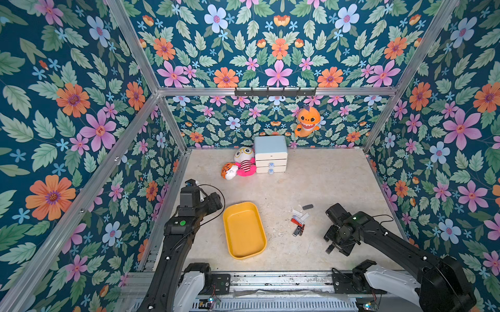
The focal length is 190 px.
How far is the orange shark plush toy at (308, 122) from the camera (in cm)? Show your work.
True span ~ 11.4 cm
Edges: (297, 121), (319, 124)
Apparent span = sqrt((319 - 297)**2 + (124 - 121)**2) = 22 px
Depth = focal length * true span / apparent span = 190 * 11.4 / 22 = 98.5 cm
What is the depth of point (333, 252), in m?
0.832
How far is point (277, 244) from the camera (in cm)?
85.4
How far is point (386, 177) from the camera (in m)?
1.075
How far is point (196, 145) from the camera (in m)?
1.253
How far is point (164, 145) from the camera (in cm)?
106.8
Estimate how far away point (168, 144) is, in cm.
110.0
